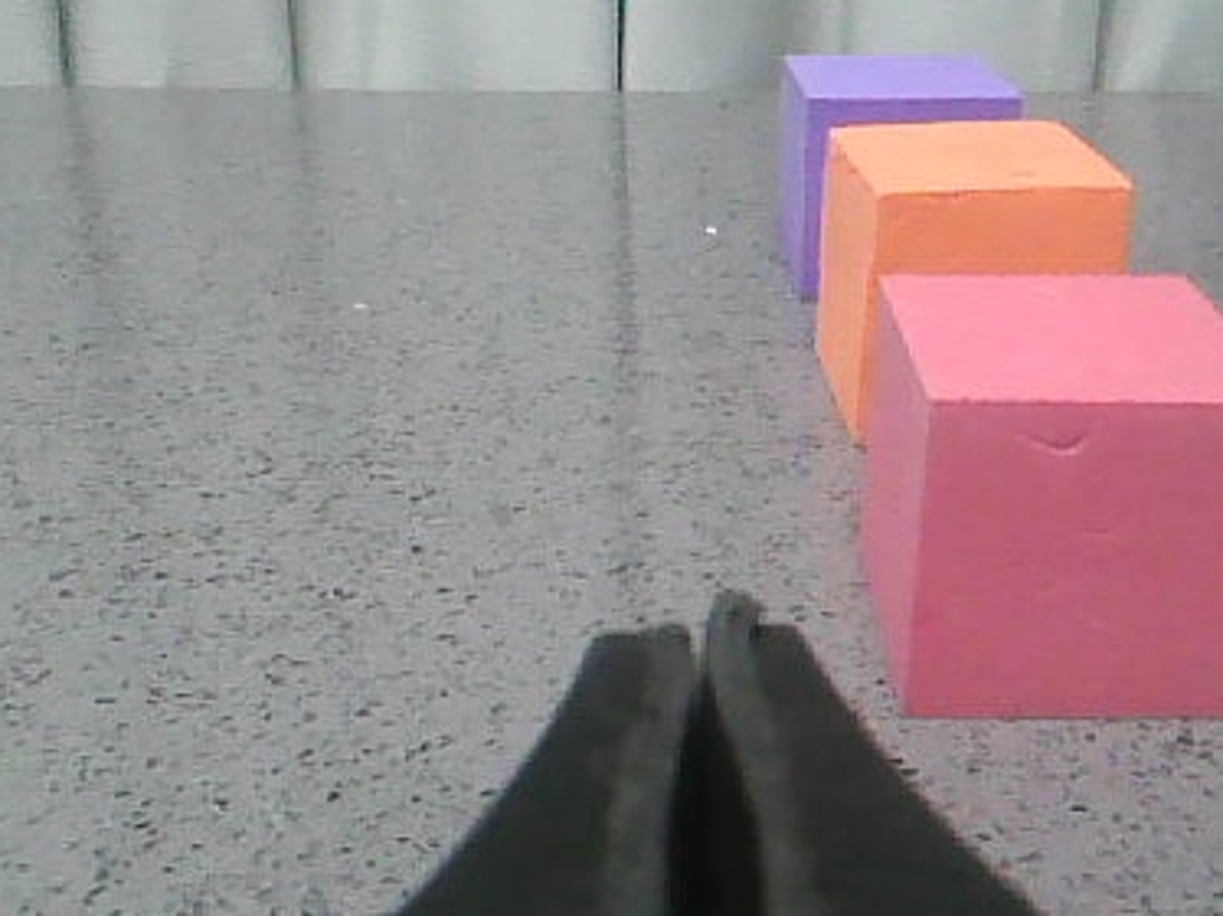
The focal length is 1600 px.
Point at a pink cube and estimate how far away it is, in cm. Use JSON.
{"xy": [1087, 436], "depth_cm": 25.4}
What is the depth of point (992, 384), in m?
0.258
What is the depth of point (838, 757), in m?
0.097
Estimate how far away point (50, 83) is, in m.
0.703
